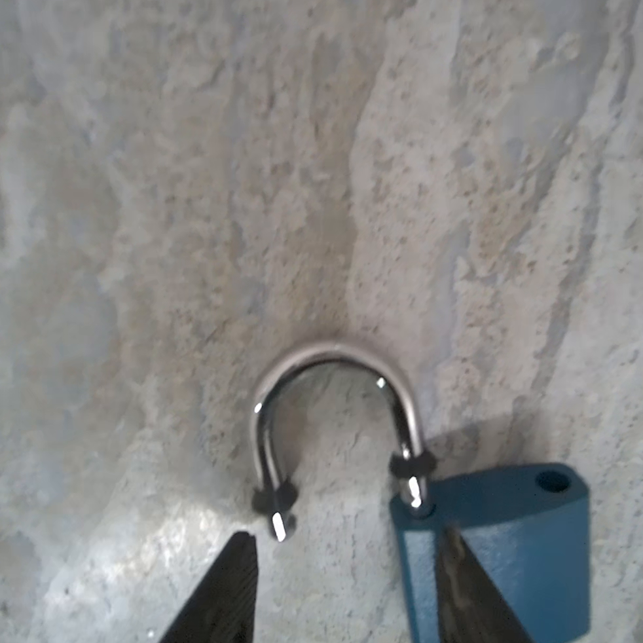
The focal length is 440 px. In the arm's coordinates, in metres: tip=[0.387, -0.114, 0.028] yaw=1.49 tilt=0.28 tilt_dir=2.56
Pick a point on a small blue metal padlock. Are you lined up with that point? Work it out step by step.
Small blue metal padlock: at (511, 560)
Going straight down, the gripper lands at: (321, 519)
Offset right in the image ≈ 0.039 m
Offset up in the image ≈ -0.003 m
Image right, in the arm's axes = (cos(yaw), sin(yaw)) = (cos(1.49), sin(1.49)) = (0.081, 0.997)
Image up, in the arm's axes = (-sin(yaw), cos(yaw)) = (-0.997, 0.081)
Move = offset right · image right + offset up · image up = 0.039 · (0.081, 0.997) + (-0.003) · (-0.997, 0.081) = (0.006, 0.039) m
New position = tip + move = (0.387, -0.114) + (0.006, 0.039) = (0.393, -0.075) m
Distance to move = √(0.006² + 0.039²) = 0.039 m
Lined up (within 0.02 m)? 0.039 ≥ 0.02, so no
